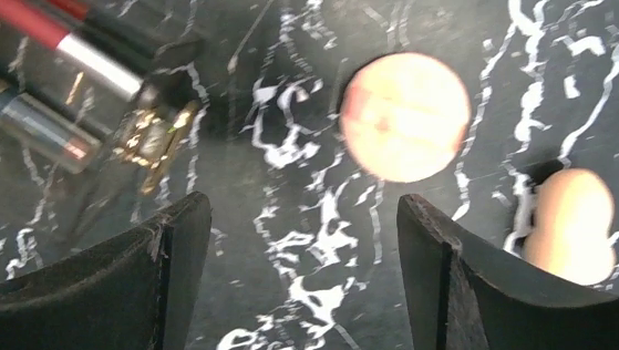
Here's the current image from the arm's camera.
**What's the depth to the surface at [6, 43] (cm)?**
Estimated at 20.9 cm.

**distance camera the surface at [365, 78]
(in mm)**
It's 211 mm away.

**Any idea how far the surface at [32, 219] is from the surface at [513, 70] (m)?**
Close to 0.241 m.

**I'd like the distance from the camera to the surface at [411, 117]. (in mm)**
That's 212 mm.

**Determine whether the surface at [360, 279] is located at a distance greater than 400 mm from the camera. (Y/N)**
N

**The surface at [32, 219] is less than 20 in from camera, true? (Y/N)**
Y

